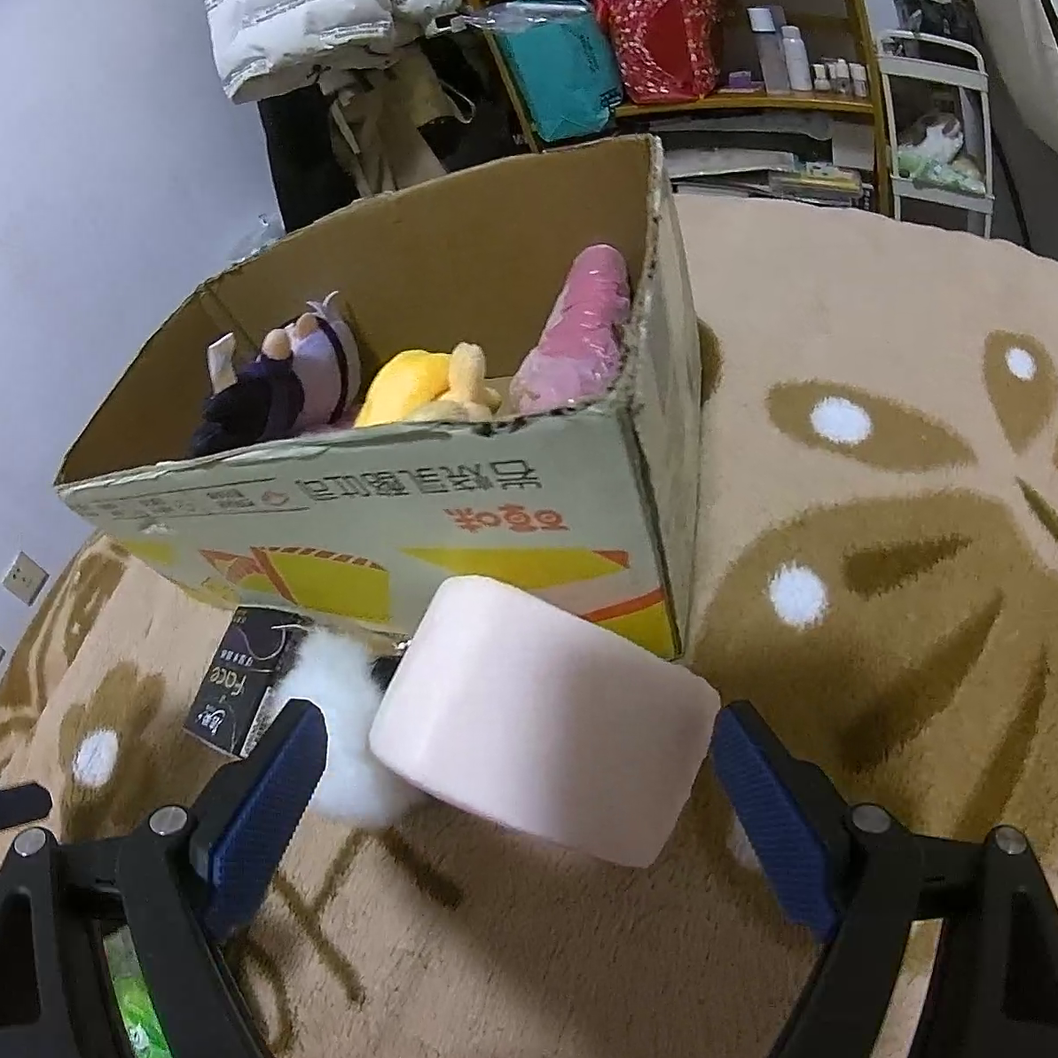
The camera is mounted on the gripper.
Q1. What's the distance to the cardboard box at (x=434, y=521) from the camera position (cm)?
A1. Around 11.9 centimetres

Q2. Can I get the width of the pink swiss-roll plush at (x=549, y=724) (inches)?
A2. Around 2.0 inches

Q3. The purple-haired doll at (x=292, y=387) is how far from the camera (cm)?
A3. Around 21.1 centimetres

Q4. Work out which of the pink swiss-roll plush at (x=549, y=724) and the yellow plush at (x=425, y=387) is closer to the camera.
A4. The pink swiss-roll plush

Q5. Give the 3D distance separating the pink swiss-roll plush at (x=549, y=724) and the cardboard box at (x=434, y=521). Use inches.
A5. Around 2.0 inches

